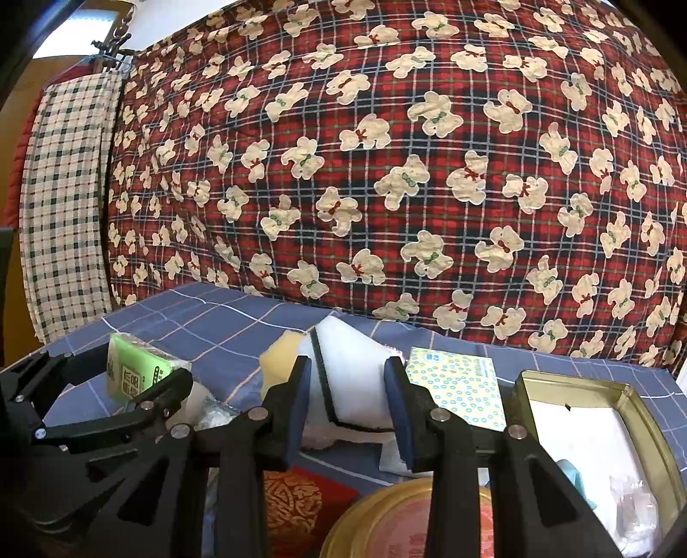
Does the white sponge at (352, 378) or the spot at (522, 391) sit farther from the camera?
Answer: The spot at (522, 391).
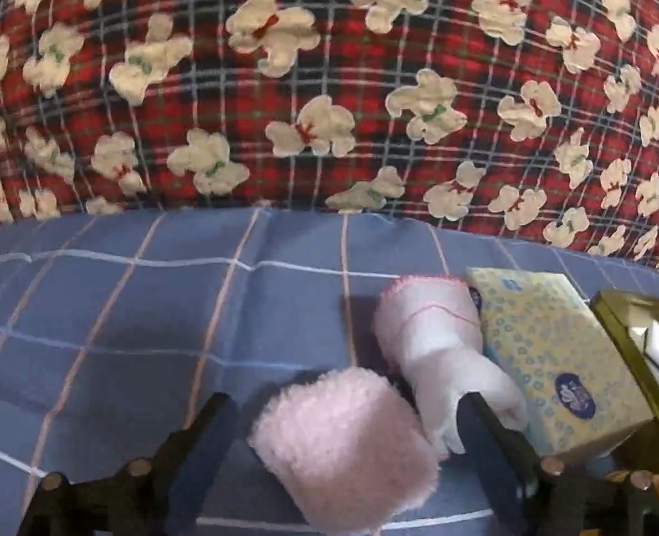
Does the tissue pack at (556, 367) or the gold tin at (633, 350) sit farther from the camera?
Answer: The gold tin.
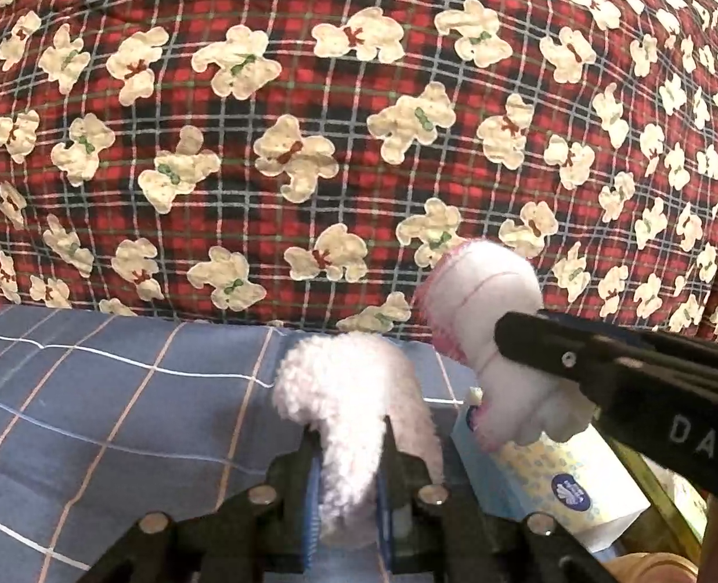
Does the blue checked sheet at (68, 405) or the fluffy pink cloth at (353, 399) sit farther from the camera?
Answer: The blue checked sheet.
